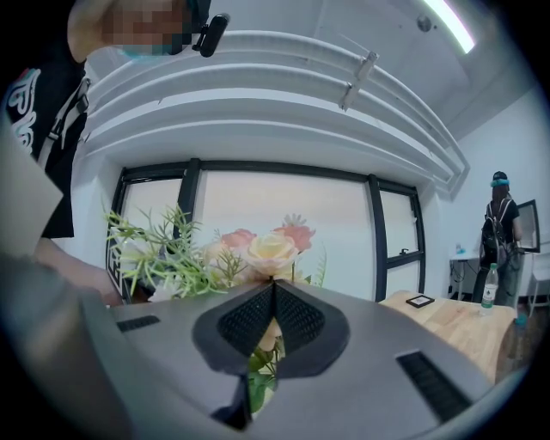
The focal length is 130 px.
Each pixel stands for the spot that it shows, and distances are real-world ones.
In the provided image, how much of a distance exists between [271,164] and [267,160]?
48 mm

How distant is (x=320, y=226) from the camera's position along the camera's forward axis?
1.04 meters

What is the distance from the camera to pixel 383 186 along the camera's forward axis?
3.651 feet

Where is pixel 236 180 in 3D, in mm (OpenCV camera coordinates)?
(-325, -306, 1015)

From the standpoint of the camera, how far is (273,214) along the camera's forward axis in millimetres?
1003

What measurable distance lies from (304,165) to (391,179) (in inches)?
41.09

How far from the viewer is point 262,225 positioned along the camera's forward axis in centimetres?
97.7

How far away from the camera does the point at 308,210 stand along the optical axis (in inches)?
41.23

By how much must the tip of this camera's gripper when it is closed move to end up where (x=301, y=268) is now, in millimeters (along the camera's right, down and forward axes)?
(201, 340, 848)

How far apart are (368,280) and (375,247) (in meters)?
0.33

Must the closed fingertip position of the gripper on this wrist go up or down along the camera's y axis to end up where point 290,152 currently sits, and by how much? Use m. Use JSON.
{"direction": "up", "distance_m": 0.548}

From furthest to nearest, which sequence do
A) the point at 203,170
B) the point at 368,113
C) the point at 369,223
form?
the point at 369,223, the point at 203,170, the point at 368,113

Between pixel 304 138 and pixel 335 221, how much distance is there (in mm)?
708

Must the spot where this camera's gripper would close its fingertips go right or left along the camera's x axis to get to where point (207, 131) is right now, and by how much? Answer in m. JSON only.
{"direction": "left", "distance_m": 0.460}

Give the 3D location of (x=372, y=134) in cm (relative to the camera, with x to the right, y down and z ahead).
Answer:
(83.7, -72.8, 85.0)

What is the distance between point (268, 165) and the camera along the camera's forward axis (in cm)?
102.7

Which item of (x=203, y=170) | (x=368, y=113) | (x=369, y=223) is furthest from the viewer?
(x=369, y=223)

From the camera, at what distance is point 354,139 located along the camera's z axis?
34.10 inches

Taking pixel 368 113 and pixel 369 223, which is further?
pixel 369 223

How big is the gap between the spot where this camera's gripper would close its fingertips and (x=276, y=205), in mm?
925

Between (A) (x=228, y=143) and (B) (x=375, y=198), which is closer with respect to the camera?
(A) (x=228, y=143)

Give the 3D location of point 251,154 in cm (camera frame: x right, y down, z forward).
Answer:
(-19.2, -49.3, 92.8)

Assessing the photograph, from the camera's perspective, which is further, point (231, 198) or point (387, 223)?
point (387, 223)

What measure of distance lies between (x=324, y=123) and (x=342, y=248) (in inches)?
40.63

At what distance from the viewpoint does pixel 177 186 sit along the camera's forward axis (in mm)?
889

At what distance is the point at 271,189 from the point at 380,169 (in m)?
1.07

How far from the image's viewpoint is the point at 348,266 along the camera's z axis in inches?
39.54
